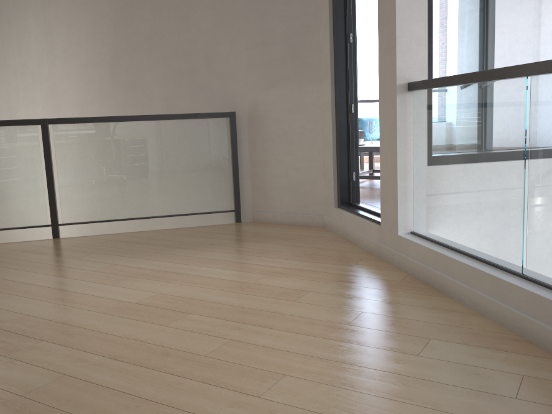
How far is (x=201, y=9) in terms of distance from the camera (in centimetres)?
501

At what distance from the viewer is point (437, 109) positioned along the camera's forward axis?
9.64ft

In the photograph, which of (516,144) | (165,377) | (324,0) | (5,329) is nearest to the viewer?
(165,377)

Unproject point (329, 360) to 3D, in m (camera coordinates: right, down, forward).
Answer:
(0.20, 0.58, 2.11)

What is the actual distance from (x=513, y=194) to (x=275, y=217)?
2752 mm

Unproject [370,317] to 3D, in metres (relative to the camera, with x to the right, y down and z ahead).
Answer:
(0.44, 0.51, 2.53)

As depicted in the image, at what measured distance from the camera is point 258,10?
15.4 feet

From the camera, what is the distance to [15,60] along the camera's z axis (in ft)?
21.3

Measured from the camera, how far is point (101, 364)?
2164 mm

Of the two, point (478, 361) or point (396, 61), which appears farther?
point (396, 61)

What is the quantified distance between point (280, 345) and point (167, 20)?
12.9 feet

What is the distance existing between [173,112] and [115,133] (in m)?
0.82

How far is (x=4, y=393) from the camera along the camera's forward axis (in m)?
1.96

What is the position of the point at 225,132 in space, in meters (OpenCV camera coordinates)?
(-0.45, -0.67, 4.91)

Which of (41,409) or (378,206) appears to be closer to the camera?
(41,409)

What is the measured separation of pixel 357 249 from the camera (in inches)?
151

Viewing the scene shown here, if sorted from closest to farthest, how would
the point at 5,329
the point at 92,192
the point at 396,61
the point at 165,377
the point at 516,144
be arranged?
the point at 165,377
the point at 516,144
the point at 5,329
the point at 396,61
the point at 92,192

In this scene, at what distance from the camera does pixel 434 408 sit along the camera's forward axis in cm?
173

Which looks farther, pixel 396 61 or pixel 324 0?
pixel 324 0

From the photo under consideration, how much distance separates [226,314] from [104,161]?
8.38ft

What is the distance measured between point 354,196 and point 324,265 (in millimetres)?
1068

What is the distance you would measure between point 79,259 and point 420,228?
2.34m

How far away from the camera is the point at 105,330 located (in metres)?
2.52
